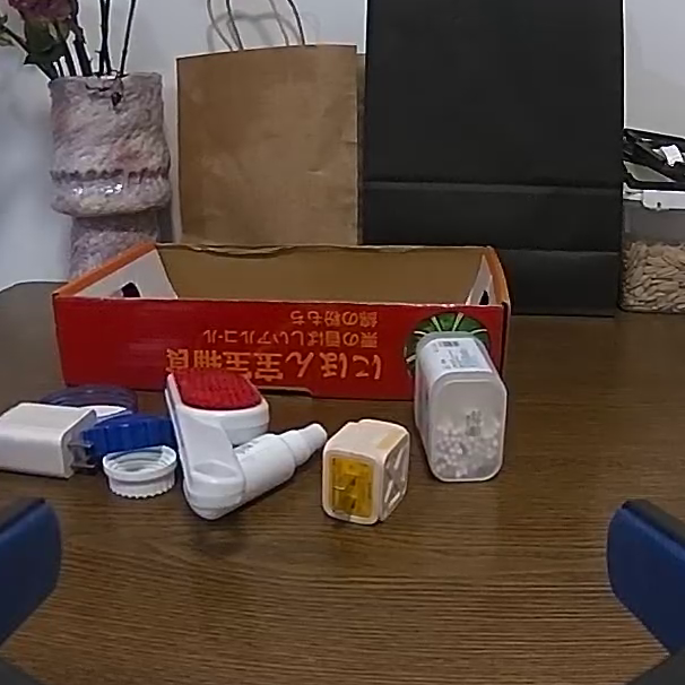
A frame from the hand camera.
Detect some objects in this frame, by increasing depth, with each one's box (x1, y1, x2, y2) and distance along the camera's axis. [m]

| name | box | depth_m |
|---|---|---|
| small yellow white box | [322, 419, 409, 524] | 0.401 |
| white plastic bottle | [415, 335, 508, 482] | 0.442 |
| red cardboard box | [53, 244, 510, 399] | 0.567 |
| marble flower vase | [50, 72, 172, 277] | 0.830 |

